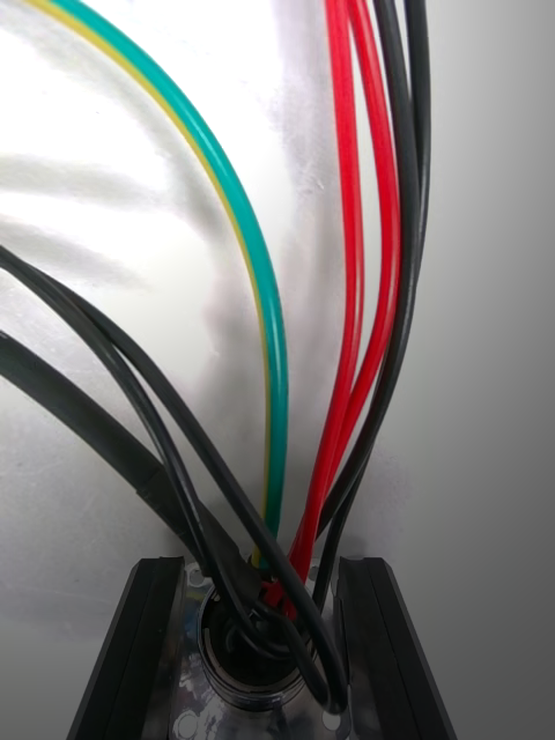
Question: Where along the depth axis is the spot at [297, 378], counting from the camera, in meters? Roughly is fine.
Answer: 0.09 meters.

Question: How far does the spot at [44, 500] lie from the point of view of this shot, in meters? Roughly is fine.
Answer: 0.10 meters.

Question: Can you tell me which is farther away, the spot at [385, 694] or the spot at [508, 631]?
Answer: The spot at [508, 631].

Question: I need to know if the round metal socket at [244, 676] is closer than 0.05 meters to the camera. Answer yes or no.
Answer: No.

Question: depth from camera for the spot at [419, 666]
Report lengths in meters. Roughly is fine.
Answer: 0.08 meters.

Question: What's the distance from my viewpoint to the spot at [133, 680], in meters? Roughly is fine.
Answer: 0.07 meters.

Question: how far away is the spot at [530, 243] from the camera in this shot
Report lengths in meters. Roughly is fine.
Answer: 0.08 meters.

